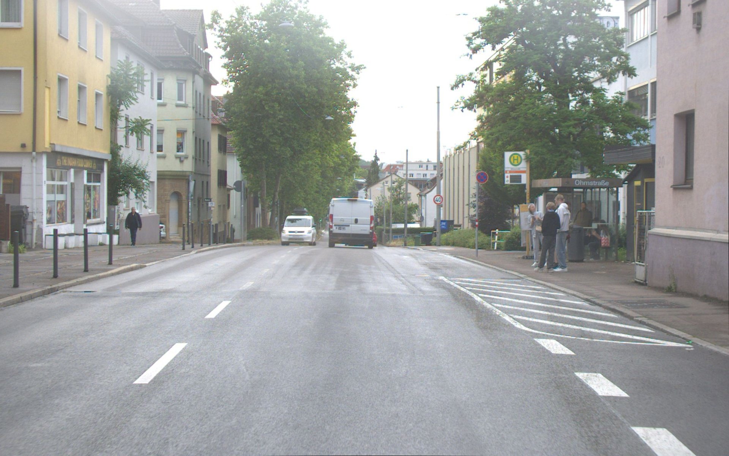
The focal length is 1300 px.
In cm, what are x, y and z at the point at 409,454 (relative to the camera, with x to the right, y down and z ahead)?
(29, 142, 805)

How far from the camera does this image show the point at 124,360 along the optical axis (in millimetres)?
12393

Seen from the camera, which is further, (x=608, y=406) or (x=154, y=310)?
(x=154, y=310)

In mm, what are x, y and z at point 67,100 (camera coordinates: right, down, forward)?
(-10019, -4163, 44296)

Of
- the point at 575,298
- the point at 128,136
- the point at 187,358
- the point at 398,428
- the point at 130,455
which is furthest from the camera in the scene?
the point at 128,136

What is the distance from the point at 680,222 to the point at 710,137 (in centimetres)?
244

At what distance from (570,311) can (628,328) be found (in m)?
2.78

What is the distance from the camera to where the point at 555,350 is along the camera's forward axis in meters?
14.5

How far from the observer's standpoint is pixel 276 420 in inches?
354

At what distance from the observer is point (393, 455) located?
797 cm

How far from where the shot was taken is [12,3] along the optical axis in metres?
43.1

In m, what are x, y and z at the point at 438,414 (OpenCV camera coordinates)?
(0.56, 1.39, 9.52)

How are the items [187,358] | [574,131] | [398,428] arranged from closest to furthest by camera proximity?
1. [398,428]
2. [187,358]
3. [574,131]

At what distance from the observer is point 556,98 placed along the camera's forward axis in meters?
43.1

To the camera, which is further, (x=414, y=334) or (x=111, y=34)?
(x=111, y=34)

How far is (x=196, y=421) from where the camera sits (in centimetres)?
893

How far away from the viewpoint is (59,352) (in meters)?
13.0

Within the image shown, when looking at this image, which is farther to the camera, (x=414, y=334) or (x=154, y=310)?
(x=154, y=310)

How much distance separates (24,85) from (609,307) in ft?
89.7

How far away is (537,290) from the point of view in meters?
26.4

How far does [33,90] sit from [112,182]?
11.8 metres

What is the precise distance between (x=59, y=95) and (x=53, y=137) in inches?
56.1

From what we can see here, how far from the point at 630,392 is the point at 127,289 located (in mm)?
13200
